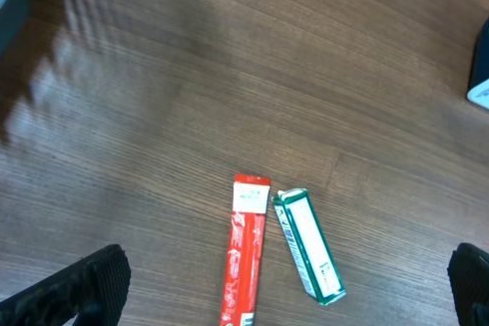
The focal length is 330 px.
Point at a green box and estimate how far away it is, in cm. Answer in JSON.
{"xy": [317, 269], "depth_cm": 26.8}
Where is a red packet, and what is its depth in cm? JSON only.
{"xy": [251, 186], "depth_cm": 28.9}
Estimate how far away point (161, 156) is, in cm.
27.8
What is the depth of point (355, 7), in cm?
35.9
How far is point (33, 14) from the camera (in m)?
0.267
